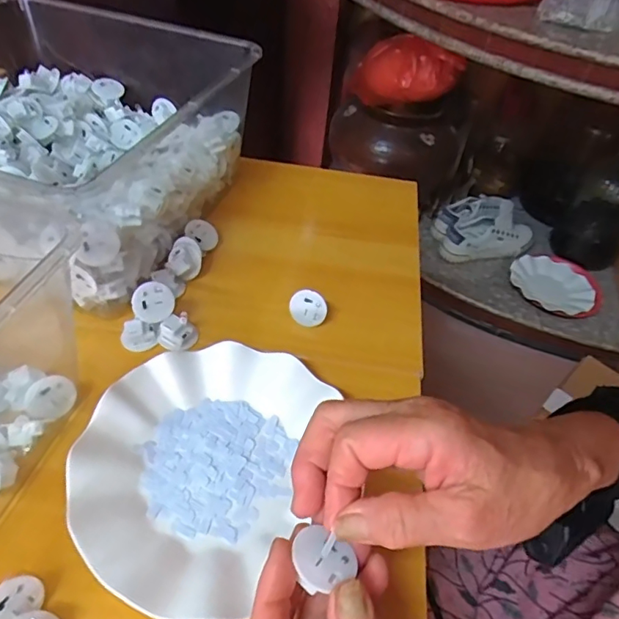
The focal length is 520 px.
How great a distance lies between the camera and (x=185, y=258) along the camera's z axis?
46.5cm

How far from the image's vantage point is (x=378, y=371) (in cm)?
42.8

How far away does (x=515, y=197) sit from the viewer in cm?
138.0

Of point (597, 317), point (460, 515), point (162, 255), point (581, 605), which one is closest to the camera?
point (460, 515)

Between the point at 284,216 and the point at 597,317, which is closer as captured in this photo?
the point at 284,216

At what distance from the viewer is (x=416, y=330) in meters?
0.46

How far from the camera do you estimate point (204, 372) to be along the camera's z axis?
0.39 m

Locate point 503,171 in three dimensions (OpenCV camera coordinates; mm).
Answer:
(520, -370, 1381)

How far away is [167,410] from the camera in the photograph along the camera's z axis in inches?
14.70

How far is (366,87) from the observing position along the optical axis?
3.702ft

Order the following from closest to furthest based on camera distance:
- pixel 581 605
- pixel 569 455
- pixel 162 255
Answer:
pixel 569 455, pixel 581 605, pixel 162 255

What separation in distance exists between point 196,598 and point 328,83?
1.17 m

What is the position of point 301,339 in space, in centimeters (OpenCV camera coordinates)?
(-0.7, 2.6, 44.2)

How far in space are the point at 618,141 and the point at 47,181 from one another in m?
1.15

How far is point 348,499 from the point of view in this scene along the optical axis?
247 mm

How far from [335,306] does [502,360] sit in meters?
0.78

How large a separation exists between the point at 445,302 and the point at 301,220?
71.9 centimetres

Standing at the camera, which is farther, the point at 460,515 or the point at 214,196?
the point at 214,196

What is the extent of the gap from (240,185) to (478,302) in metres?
0.75

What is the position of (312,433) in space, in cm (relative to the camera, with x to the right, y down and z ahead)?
(0.1, 6.4, 26.5)

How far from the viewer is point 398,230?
0.56 meters

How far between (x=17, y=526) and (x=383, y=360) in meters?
0.29

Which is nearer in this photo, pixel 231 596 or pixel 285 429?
pixel 231 596
